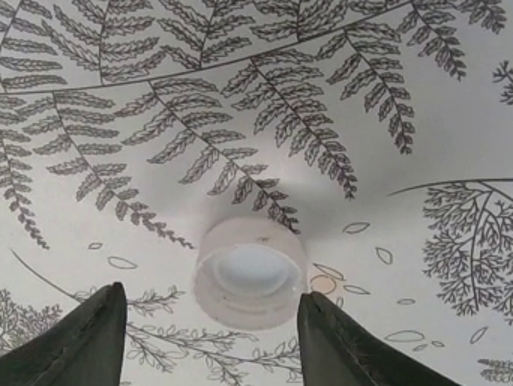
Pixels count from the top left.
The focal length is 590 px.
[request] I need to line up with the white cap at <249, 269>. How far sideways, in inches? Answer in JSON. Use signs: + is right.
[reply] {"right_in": 0.4}
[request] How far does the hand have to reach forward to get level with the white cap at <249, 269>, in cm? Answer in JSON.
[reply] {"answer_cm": 1.5}
